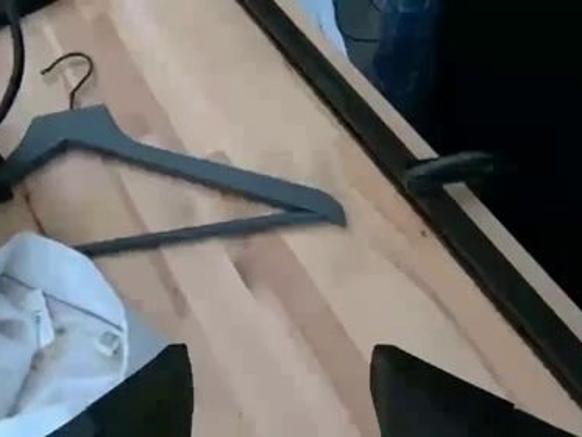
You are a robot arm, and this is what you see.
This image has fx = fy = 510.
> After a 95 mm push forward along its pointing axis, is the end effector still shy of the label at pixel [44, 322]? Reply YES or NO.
YES
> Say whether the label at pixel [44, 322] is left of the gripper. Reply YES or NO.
YES
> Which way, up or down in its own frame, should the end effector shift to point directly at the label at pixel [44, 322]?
down
